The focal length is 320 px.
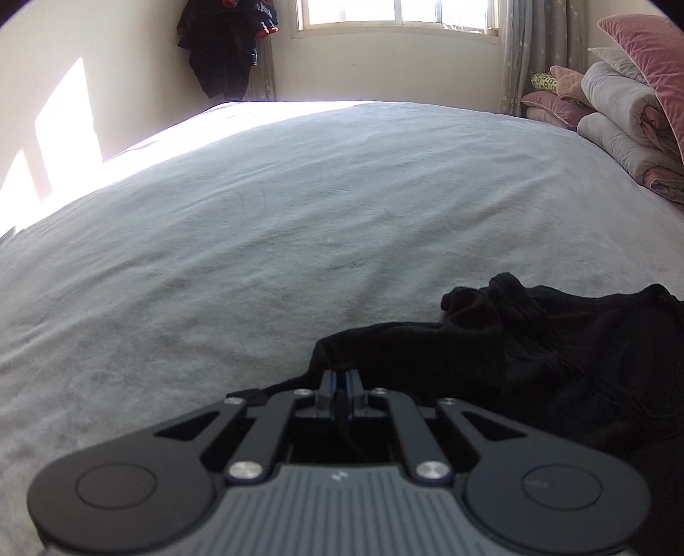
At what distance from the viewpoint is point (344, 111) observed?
2.739 feet

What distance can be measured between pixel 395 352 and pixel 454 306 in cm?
4.5

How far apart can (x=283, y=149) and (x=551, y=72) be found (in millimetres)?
1714

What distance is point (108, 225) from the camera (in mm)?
345

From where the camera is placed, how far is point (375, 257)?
24.3 centimetres

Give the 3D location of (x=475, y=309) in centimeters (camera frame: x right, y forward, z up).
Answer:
(7.3, 16.1, -0.4)

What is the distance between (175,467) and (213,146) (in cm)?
69.1

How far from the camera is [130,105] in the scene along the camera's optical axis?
120.2 centimetres

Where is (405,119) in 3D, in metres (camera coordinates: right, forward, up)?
(0.172, 0.722, 0.473)

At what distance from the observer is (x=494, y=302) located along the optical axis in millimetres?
181

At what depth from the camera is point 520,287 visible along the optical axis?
7.23 inches

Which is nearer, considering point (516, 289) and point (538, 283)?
point (516, 289)

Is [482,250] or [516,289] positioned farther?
[482,250]

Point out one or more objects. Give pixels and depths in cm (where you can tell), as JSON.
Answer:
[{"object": "window", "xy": [397, 15]}, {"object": "pale grey bedspread", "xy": [265, 205], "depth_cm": 32.8}]

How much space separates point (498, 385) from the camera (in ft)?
0.475

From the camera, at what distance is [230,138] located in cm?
64.3

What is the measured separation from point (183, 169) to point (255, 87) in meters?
1.899

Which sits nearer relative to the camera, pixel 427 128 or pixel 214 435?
pixel 214 435
